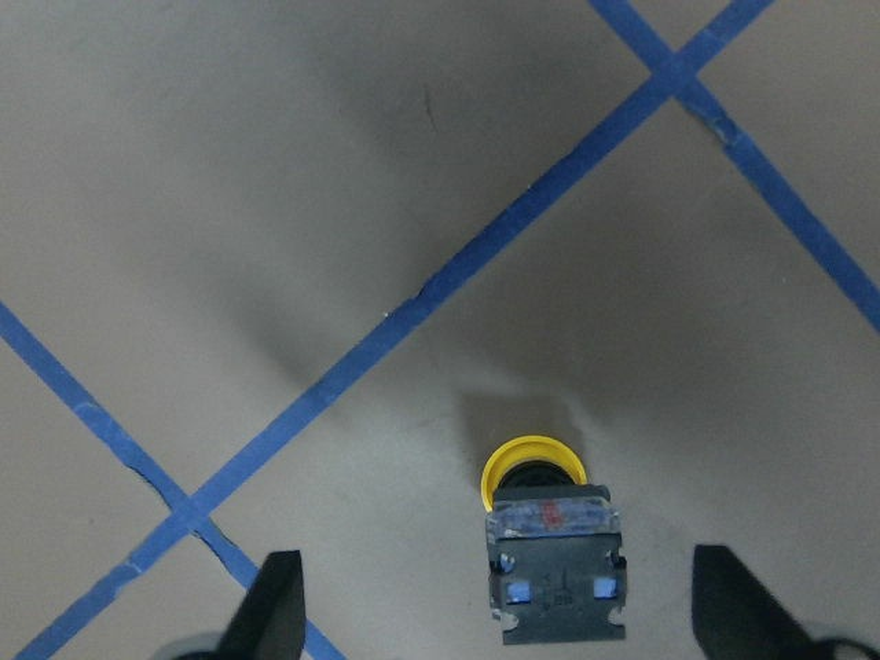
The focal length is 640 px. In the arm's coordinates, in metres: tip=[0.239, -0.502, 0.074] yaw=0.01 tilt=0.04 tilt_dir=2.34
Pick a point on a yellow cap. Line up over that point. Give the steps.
Yellow cap: at (520, 450)
Spot straight below the gripper: (491, 541)
Offset right in the image: about 0.013 m
Offset up in the image: about 0.008 m
Image right, in the arm's axes = (cos(yaw), sin(yaw)) = (cos(0.01), sin(0.01)) = (1.000, 0.010)
Image up, in the arm's axes = (-sin(yaw), cos(yaw)) = (-0.010, 1.000)
Move = offset right * image right + offset up * image up = 0.013 * (1.000, 0.010) + 0.008 * (-0.010, 1.000) = (0.013, 0.008) m
Goal = tip + move = (0.239, -0.502) + (0.013, 0.008) = (0.252, -0.494) m
Length of the move = sqrt(0.013^2 + 0.008^2) = 0.015 m
Lined up before the move (within 0.02 m)? 0.015 < 0.02, so yes
